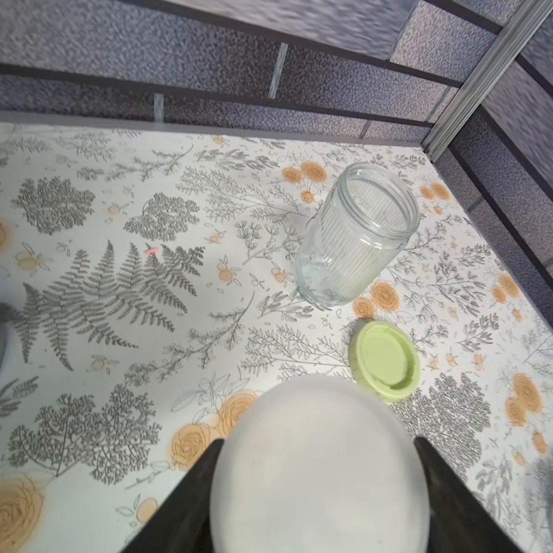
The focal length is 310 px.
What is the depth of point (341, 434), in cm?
8.4
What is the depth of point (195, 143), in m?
0.393
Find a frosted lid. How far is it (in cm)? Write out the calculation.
Pixel: (318, 480)
Opposite edges: (217, 463), (420, 463)
Size in pixels = 420 − 217 = 203 px
Physical size ≈ 5.4 cm
Depth = focal length × physical size / size in pixels = 310 × 5.4 / 203 = 8.2 cm
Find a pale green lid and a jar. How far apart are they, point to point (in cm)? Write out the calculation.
Pale green lid: pixel (385, 365), depth ≈ 33.0 cm
Jar: pixel (364, 223), depth ≈ 23.9 cm
Gap across the image ≈ 13.2 cm
Depth gap = 33.0 − 23.9 = 9.1 cm
Total distance = √(gap across the image² + depth gap²) = √(13.2² + 9.1²) = 16.0 cm
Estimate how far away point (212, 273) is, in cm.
31.2
